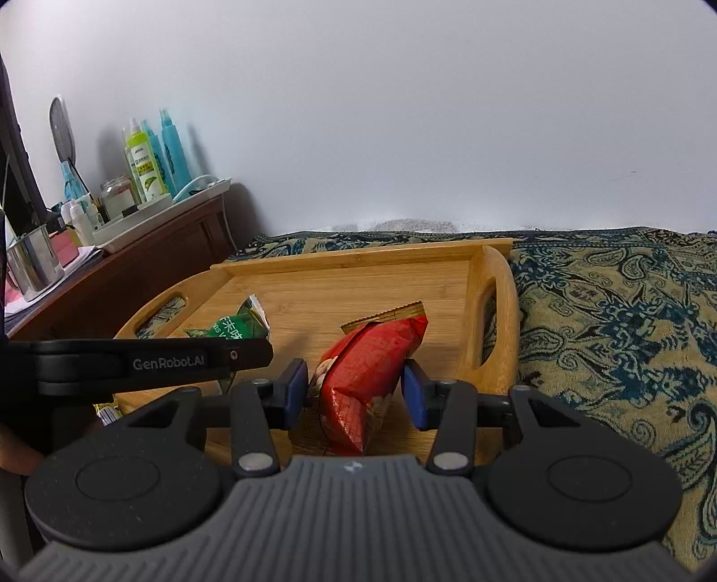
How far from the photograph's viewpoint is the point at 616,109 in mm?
284

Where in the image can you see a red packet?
(366, 371)

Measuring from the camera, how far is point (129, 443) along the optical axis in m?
0.053

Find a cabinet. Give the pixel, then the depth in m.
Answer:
(148, 264), 0.450 m

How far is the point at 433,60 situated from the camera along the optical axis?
36.6 cm

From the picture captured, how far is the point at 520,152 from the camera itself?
0.384m

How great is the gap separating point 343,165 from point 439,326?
0.365 meters

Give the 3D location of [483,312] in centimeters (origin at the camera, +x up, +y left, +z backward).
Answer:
(-1.9, -8.8, -21.8)

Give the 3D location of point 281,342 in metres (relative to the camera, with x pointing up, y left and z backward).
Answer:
(-0.046, 0.059, -0.261)

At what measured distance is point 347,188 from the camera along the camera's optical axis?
52.9cm

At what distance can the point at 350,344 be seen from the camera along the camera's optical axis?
137 mm

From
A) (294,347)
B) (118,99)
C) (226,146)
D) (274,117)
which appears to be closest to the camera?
(294,347)

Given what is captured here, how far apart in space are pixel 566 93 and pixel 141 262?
2.118 ft

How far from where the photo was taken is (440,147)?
1.414ft

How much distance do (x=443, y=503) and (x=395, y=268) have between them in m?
0.283

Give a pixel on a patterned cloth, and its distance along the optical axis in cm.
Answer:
(618, 323), 18.5 cm

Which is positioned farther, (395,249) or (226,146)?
(226,146)

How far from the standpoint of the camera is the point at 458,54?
0.347 meters

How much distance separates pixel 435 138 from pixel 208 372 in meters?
0.421

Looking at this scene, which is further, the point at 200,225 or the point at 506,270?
the point at 200,225
